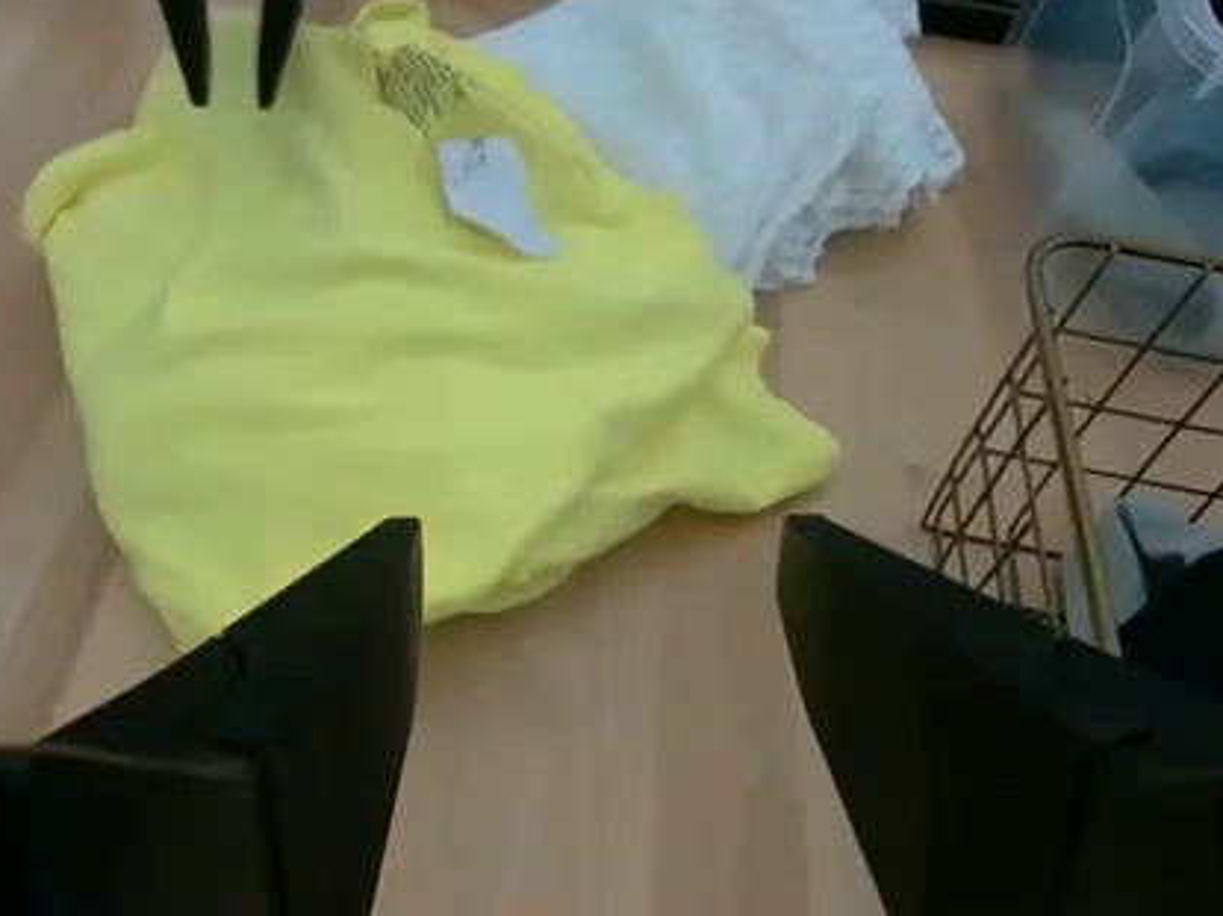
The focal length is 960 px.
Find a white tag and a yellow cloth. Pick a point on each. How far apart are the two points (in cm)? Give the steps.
White tag: at (484, 166), depth: about 33.0 cm
Yellow cloth: at (346, 369), depth: about 29.6 cm
Difference across the image: about 8.2 cm
Depth difference = 33.0 - 29.6 = 3.4 cm
Distance = sqrt(difference across the image^2 + depth difference^2) = sqrt(8.2^2 + 3.4^2) = 8.9 cm
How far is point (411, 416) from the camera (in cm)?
29.2
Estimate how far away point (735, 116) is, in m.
0.404
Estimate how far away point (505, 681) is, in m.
0.311
